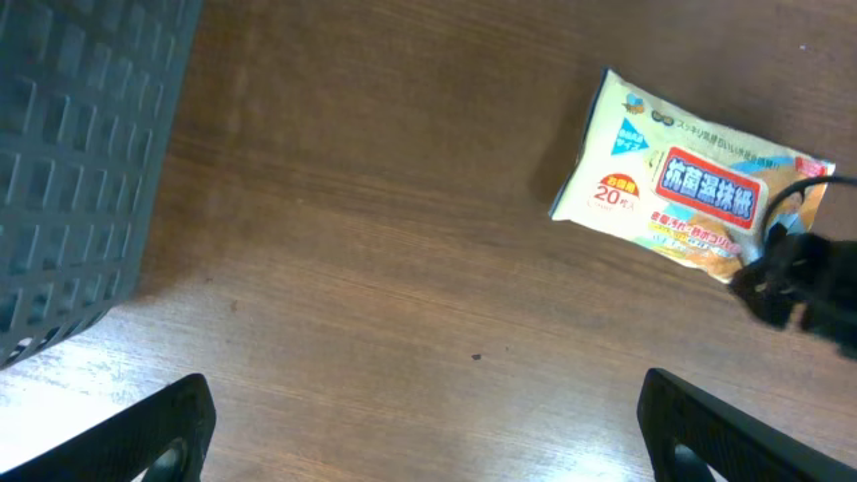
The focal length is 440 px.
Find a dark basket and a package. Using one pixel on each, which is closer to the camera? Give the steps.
Dark basket: pixel (94, 52), depth ≈ 24.6 cm
Package: pixel (676, 180), depth ≈ 35.4 cm
Comparison: 24.6 < 35.4
Closer: dark basket
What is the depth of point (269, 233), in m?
0.376
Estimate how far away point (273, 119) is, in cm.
37.5
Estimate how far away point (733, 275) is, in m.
0.354
